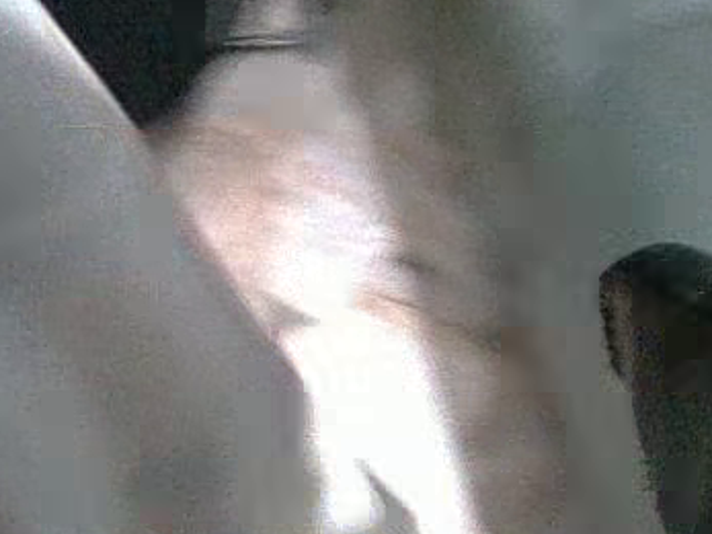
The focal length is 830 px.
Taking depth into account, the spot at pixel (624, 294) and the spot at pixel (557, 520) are 71.3 centimeters apart.
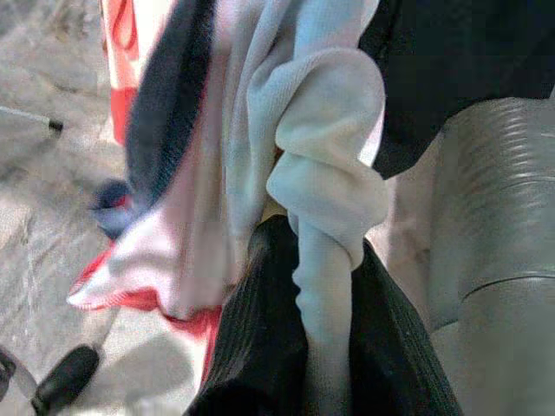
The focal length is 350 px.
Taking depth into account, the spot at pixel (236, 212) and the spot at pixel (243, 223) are 0.3 centimeters apart.
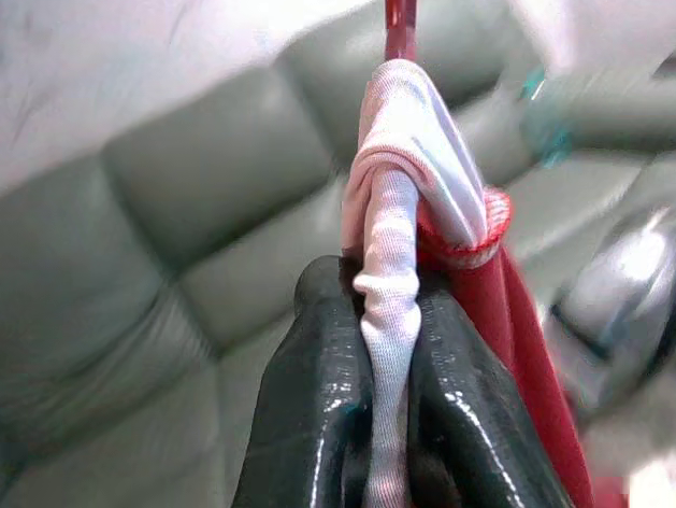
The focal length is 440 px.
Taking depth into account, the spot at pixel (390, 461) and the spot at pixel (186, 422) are 92.2 centimeters apart.
